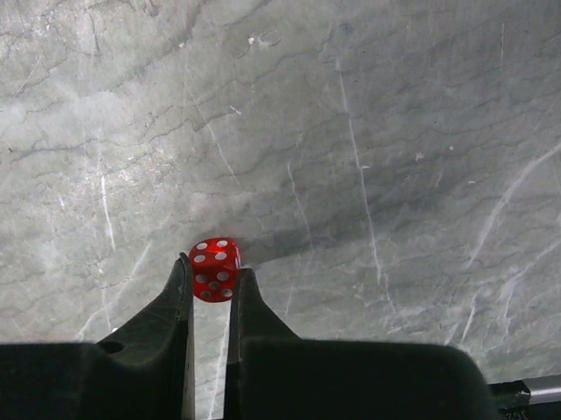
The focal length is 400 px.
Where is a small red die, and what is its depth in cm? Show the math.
Location: (215, 259)
Edge pixels: (194, 273), (240, 267)
Span in the image = sqrt((240 - 194)^2 + (273 - 267)^2) = 46 px
Real span ≈ 1.7 cm
Depth = focal length * real span / span in the image = 400 * 1.7 / 46 = 14.8 cm
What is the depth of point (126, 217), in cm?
15.1
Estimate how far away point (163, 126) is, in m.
0.132
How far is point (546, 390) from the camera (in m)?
0.197
